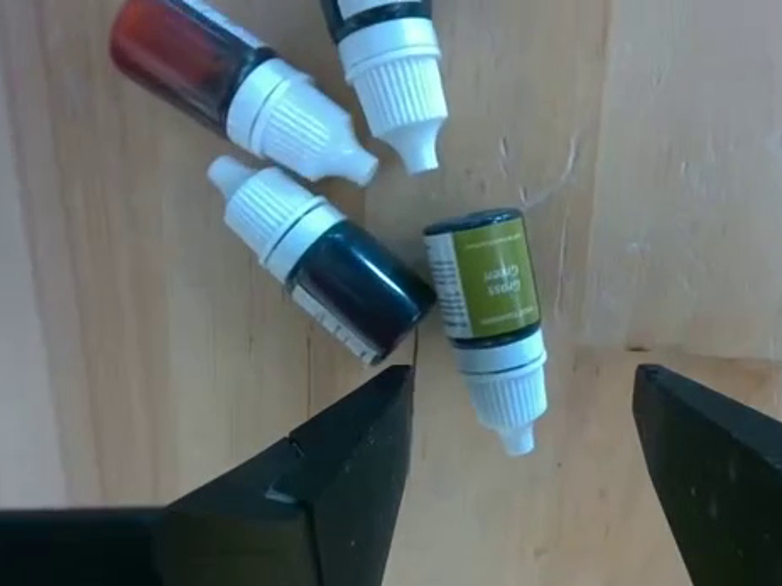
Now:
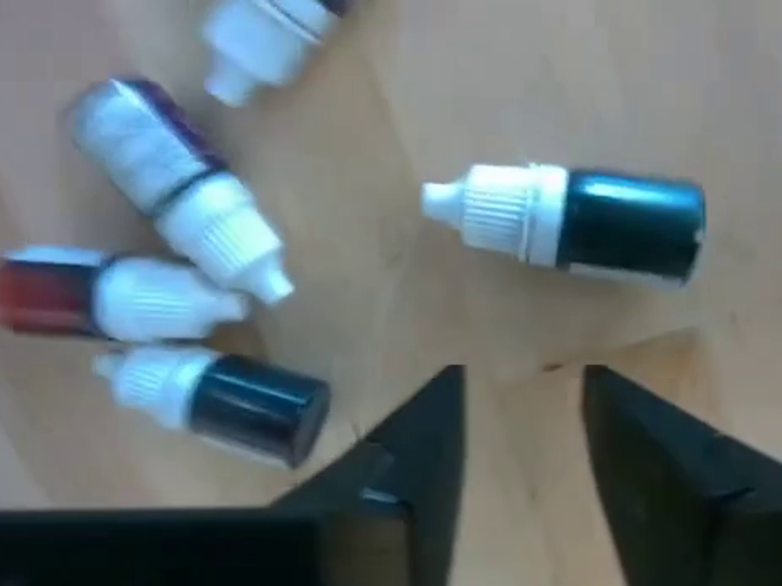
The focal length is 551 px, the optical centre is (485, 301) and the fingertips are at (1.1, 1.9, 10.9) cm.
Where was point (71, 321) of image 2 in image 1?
[194, 99]
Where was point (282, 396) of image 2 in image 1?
[404, 297]
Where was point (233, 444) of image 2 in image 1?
[322, 314]
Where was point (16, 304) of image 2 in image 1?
[140, 41]
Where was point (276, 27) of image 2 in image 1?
out of view
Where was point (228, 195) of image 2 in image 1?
[425, 39]
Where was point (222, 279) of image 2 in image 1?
[379, 126]
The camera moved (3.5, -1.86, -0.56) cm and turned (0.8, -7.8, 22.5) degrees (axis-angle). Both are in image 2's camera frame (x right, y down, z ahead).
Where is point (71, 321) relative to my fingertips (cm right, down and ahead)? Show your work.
Match in image 1: (194, 99)
Lens distortion: small
Corrected for the turn = (194, 99) rotated by (-0.8, 7.8, -22.5) degrees = (235, 224)
Disparity in x = 235 - 71 = 164 px
Pixels from centre = 235 - 485 = -250 px
Depth = (focal length · move right - pixels from centre · move ahead) / disparity = (551 · 3.5 - (-250) · (-0.56)) / 164 = (1928.5 - 140) / 164 = 1788.5 / 164 = 10.9 cm
Right of the camera = (x - centre x) · depth / focal length = (71 - 485) · 10.9 / 551 = -8.2 cm
Down from the camera = (y - centre y) · depth / focal length = (321 - 301) · 10.9 / 551 = 0.4 cm
Offset = (right, down, depth) - fingertips = (-8.2, 0.4, 10.9) - (1.1, 1.9, 10.9) = (-9.3, -1.5, 0.0) cm
Would closing now pinch that exact spot? no
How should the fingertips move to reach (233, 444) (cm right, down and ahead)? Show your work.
Match in image 1: (322, 314)
Lens distortion: small
Corrected for the turn = (322, 314) rotated by (-0.8, 7.8, -22.5) degrees = (417, 366)
Disparity in x = 417 - 233 = 184 px
Pixels from centre = 417 - 485 = -68 px
Depth = (focal length · move right - pixels from centre · move ahead) / disparity = (551 · 3.5 - (-68) · (-0.56)) / 184 = (1928.5 - 38.08) / 184 = 1890.42 / 184 = 10.3 cm
Right of the camera = (x - centre x) · depth / focal length = (233 - 485) · 10.3 / 551 = -4.7 cm
Down from the camera = (y - centre y) · depth / focal length = (444 - 301) · 10.3 / 551 = 2.7 cm
Offset = (right, down, depth) - fingertips = (-4.7, 2.7, 10.3) - (1.1, 1.9, 10.9) = (-5.8, 0.8, -0.6) cm
Would closing now pinch that exact spot? no
